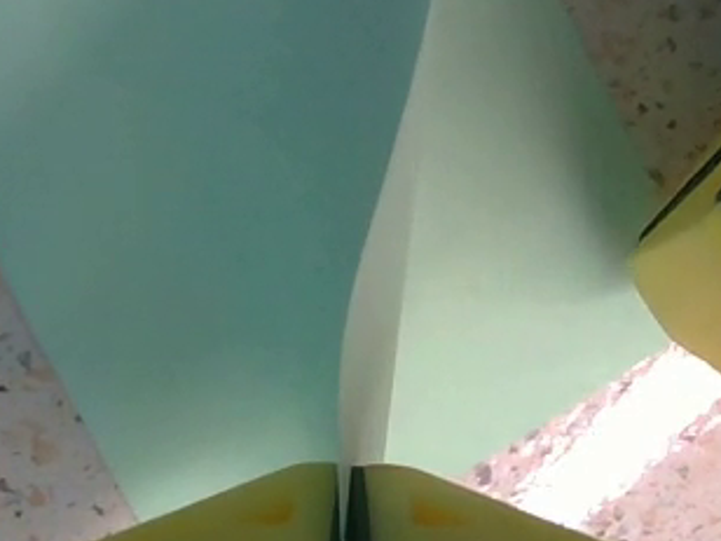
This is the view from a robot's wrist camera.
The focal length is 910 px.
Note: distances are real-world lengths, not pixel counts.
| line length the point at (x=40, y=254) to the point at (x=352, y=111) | 5.1 cm |
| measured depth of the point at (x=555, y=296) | 14.8 cm |
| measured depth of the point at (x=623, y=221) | 14.9 cm |
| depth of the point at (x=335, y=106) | 13.8 cm |
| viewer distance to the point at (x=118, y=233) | 13.3 cm |
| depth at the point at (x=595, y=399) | 15.2 cm |
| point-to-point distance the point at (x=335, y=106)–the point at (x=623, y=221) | 5.1 cm |
